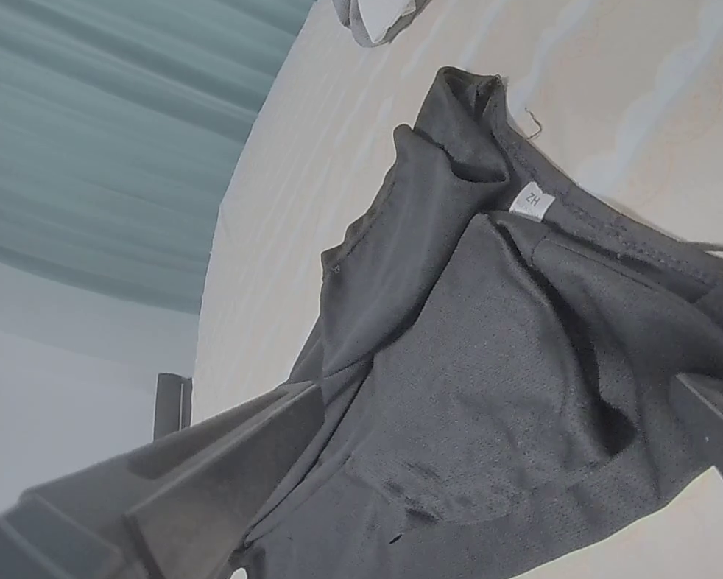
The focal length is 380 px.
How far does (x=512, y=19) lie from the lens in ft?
0.58

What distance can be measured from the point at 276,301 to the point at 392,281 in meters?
0.31

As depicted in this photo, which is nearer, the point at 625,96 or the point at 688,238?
the point at 688,238

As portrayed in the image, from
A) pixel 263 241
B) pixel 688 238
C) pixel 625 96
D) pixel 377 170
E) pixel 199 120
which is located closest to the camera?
pixel 688 238

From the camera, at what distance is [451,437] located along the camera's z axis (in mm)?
162

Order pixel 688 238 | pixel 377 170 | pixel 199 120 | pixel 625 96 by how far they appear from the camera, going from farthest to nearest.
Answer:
1. pixel 199 120
2. pixel 377 170
3. pixel 625 96
4. pixel 688 238

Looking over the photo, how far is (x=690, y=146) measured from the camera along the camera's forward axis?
8.7 centimetres

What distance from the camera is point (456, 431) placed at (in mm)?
160

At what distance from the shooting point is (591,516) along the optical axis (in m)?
0.11

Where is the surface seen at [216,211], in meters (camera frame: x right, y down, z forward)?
(-0.801, -0.388, 2.102)

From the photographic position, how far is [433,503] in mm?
163

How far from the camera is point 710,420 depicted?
5.9cm

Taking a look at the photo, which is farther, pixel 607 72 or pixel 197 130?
pixel 197 130

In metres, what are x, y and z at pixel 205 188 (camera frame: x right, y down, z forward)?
(-0.825, -0.478, 1.969)

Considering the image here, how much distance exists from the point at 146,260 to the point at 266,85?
53.01 inches

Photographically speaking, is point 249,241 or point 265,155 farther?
point 265,155

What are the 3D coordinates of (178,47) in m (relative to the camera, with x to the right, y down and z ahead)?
(-0.828, -0.924, 1.389)

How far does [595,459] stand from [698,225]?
8.0cm

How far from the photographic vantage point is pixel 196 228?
2.17 m

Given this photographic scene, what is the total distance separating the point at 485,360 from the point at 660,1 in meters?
0.17

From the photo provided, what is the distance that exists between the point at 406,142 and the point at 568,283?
0.472ft

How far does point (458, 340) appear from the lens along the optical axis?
0.17 m
